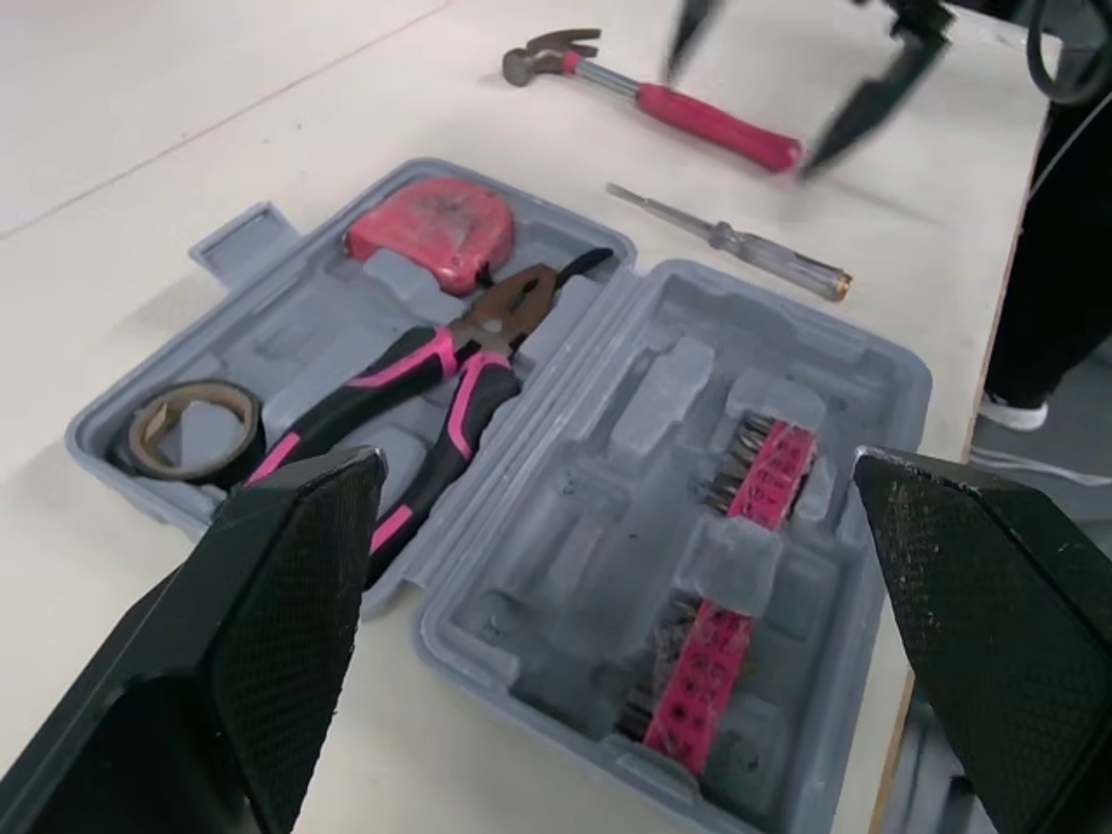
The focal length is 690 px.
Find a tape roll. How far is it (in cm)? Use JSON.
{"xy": [157, 417], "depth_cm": 23.0}
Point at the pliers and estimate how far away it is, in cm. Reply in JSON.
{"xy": [476, 346], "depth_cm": 26.2}
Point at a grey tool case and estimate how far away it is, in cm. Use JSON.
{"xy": [549, 560], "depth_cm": 21.9}
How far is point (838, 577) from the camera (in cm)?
22.6
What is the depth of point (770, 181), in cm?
38.0
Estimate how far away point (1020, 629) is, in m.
0.067
